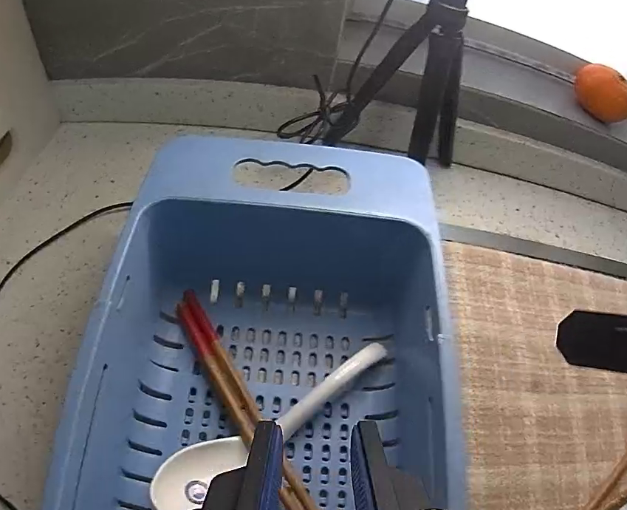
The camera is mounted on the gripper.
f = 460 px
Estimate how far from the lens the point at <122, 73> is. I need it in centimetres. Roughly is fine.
39
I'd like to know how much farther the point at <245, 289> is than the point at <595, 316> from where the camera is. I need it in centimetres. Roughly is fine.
18
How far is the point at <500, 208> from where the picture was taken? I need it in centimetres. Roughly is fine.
42
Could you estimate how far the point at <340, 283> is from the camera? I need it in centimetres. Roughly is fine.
30
